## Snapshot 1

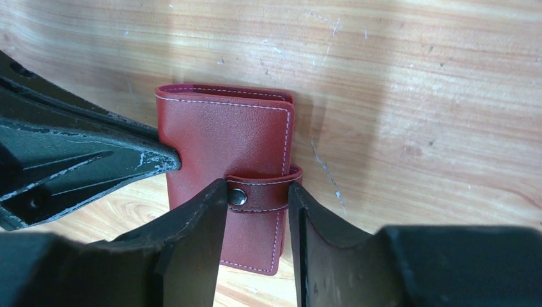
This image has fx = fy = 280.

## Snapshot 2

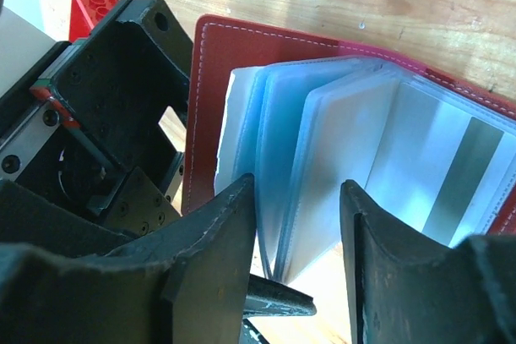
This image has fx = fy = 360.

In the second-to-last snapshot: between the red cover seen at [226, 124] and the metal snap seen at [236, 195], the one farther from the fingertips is the red cover.
